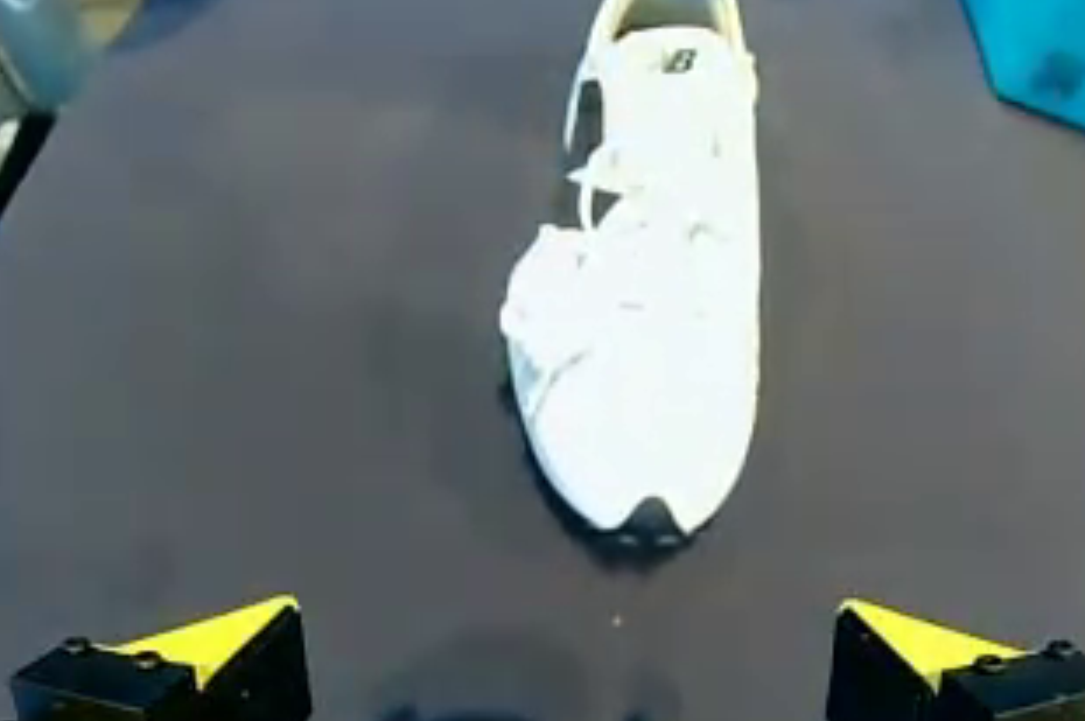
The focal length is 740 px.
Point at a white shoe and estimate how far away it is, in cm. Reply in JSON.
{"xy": [628, 316], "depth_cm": 27.3}
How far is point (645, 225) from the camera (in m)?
0.281
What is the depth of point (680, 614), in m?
0.295
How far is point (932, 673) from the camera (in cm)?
8.0
